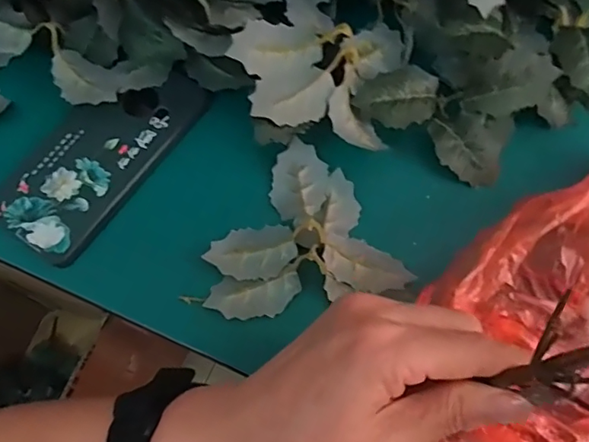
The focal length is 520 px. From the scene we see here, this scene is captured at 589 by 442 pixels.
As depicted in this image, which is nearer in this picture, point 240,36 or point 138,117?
point 240,36

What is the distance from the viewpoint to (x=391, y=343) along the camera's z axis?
18.5 cm

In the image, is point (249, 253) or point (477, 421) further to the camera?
point (249, 253)

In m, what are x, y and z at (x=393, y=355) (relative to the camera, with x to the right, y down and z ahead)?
(0.035, 0.048, 0.183)

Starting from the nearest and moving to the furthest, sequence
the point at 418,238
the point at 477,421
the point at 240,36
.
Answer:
the point at 477,421, the point at 240,36, the point at 418,238

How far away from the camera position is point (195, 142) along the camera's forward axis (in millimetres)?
385

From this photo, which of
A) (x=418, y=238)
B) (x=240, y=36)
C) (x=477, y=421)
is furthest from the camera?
(x=418, y=238)

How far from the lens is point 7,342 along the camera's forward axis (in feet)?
3.331

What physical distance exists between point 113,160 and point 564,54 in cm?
32.1

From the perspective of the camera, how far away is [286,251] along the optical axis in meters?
0.331

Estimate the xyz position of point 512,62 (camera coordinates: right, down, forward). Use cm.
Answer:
(14.3, -10.3, 34.7)

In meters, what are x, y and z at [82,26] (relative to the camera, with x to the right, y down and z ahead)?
(-0.156, -0.143, 0.390)

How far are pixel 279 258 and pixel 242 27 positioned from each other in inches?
5.84

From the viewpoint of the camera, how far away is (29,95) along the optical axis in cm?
39.6

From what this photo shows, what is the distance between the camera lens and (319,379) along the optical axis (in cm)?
19.2

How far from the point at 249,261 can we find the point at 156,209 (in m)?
0.095

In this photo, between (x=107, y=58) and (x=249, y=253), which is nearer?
(x=249, y=253)

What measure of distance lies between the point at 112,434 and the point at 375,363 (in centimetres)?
13.2

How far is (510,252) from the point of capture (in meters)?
0.300

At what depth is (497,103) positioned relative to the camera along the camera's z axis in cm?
35.4

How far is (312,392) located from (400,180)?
0.197m

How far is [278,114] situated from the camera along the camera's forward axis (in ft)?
1.056

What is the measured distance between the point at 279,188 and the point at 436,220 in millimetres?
112
